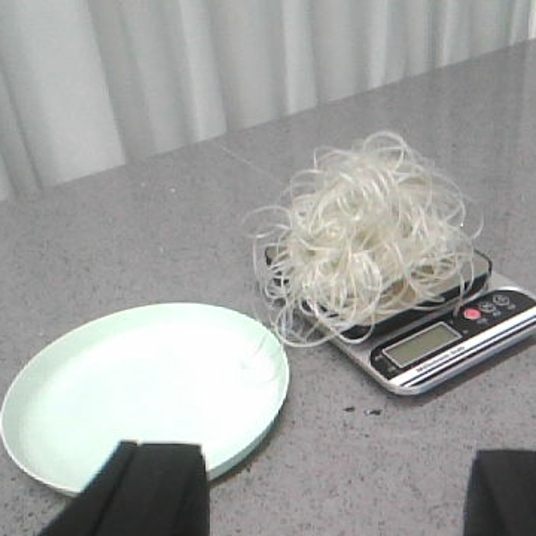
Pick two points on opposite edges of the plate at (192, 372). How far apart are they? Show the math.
Actual size ≈ 18.2 cm
Edge pixels: (1, 412), (288, 378)
Size in the image = √((288 − 1)² + (412 − 378)²) = 289 px
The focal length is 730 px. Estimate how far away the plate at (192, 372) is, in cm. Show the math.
Depth = focal length × actual size / size in the image = 730 × 18.2 / 289 = 46.0 cm
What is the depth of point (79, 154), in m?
0.80
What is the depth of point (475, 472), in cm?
11.2
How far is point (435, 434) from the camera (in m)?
0.46
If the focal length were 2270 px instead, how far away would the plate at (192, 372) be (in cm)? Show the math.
Depth = focal length × actual size / size in the image = 2270 × 18.2 / 289 = 143.0 cm
